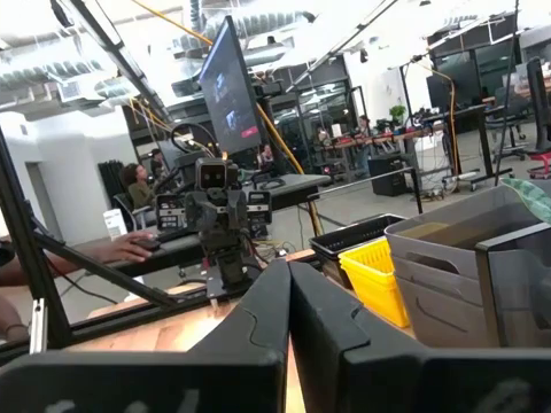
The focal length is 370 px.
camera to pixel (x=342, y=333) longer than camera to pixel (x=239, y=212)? nope
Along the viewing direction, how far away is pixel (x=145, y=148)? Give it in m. 4.99 m
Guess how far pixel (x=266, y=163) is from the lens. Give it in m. 1.53 m
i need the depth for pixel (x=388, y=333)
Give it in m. 0.06 m
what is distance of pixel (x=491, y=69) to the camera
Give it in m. 4.68 m
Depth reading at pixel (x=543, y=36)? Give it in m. 4.86 m
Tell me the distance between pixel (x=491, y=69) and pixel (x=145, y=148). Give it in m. 4.54 m
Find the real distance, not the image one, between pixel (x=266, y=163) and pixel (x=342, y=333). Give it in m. 1.48 m
